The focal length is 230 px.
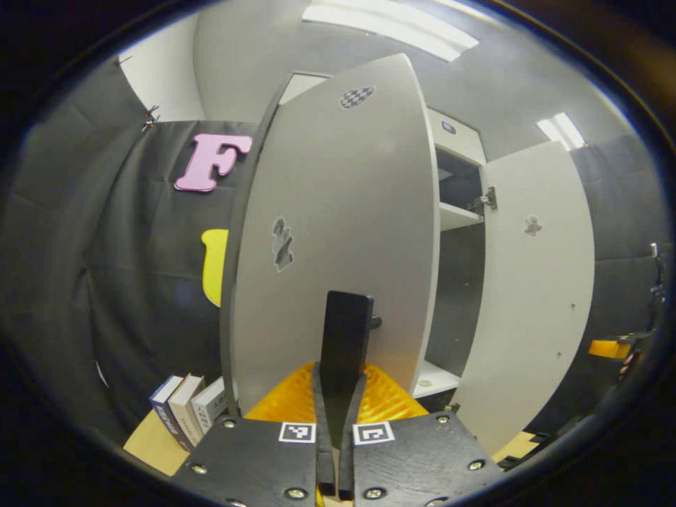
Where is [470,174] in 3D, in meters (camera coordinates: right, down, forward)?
(0.354, -0.238, 0.489)

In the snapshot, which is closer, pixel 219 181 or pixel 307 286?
pixel 307 286

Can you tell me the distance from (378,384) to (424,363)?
577 mm

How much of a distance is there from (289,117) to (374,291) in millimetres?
322

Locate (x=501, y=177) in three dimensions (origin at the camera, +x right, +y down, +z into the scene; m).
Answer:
(0.379, -0.201, 0.388)

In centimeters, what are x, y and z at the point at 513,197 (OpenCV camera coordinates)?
(37.8, -13.7, 35.8)

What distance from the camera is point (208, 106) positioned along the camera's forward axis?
1628mm

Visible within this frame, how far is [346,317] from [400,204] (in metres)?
0.094

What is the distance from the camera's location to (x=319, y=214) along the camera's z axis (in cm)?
20.4

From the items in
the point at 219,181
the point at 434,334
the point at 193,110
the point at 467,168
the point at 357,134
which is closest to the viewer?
the point at 357,134

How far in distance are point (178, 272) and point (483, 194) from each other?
0.946 metres

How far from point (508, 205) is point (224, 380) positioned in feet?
2.090

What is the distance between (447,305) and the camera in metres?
0.538

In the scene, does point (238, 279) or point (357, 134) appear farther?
point (238, 279)

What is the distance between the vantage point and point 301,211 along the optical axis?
0.221m

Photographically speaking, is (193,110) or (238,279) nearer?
(238,279)

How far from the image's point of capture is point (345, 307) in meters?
0.126

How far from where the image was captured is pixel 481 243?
1.475 feet

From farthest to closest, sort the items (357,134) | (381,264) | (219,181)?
(219,181) > (357,134) > (381,264)

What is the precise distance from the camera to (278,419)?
0.229ft

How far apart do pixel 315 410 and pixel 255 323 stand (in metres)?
0.182

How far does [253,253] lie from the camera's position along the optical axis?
0.263m

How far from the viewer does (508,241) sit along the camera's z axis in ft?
1.217
